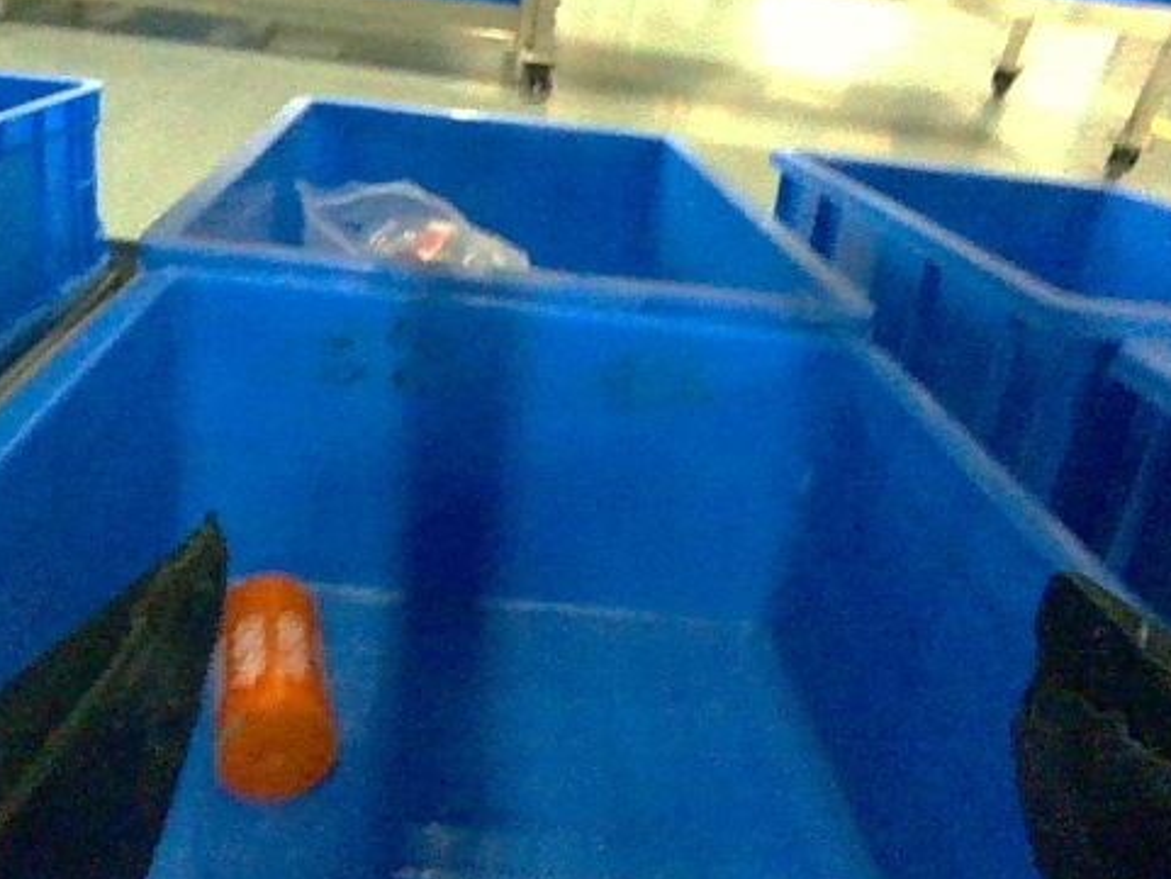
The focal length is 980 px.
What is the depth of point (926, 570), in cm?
34.8
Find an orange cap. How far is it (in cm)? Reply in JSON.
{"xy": [276, 741], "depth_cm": 35.8}
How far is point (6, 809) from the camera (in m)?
0.063
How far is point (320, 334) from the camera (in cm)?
43.2
